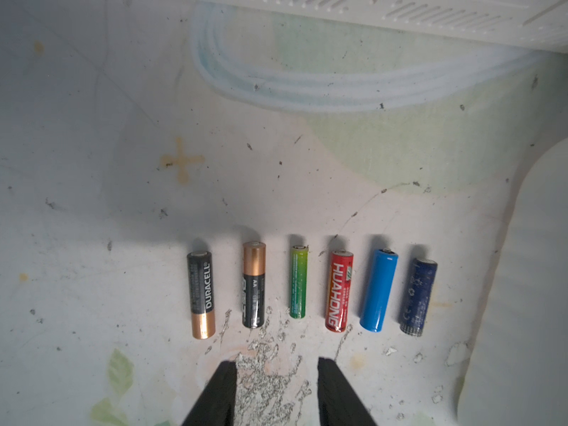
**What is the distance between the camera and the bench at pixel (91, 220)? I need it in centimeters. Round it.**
13cm

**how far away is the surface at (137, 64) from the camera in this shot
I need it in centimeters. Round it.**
12cm

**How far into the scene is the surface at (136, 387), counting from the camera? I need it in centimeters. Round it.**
15cm

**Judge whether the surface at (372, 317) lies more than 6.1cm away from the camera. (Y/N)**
Y

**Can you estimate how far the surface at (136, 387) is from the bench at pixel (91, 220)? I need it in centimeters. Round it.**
11cm

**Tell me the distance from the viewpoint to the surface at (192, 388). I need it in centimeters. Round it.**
16cm

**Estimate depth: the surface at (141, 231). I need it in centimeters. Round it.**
14cm

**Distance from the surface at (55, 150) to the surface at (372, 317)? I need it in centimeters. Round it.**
20cm

